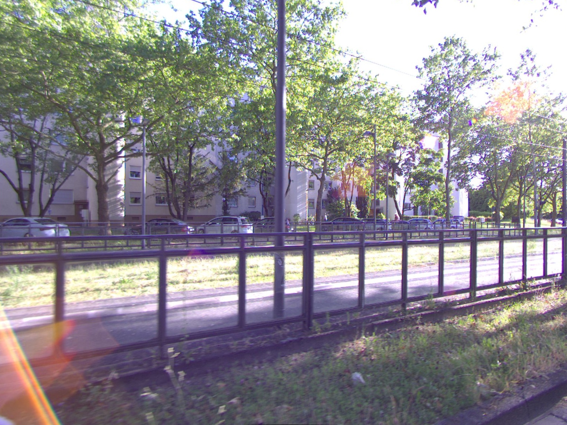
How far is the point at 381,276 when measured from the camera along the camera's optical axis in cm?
625

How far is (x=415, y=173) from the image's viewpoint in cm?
4389

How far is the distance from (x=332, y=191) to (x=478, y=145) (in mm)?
21257

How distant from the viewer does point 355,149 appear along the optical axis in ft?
129

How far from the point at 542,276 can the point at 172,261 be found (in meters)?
9.14

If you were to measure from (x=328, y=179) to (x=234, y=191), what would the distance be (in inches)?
740

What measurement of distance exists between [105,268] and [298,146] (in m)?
23.6

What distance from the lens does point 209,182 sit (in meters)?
43.6

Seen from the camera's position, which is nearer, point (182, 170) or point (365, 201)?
point (182, 170)

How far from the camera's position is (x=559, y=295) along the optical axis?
5313 mm

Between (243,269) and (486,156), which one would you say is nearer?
(243,269)

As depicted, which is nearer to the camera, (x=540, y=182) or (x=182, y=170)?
(x=182, y=170)

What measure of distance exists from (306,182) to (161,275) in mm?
45323

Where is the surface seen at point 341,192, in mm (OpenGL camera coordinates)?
(8910, 2921, -53837)

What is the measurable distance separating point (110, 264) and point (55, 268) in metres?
1.31

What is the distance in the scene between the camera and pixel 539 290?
5521 mm

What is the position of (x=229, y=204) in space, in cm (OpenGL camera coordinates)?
(-694, 101, -4513)

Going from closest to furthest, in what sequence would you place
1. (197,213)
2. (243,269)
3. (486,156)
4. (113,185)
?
(243,269) < (113,185) < (486,156) < (197,213)

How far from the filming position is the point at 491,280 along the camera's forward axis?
230 inches

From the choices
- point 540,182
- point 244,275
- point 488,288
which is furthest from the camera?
point 540,182

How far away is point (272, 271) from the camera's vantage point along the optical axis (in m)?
8.77

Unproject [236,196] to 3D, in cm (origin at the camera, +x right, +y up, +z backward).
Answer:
(-610, 198, -4572)

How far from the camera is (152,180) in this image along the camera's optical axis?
1557 inches
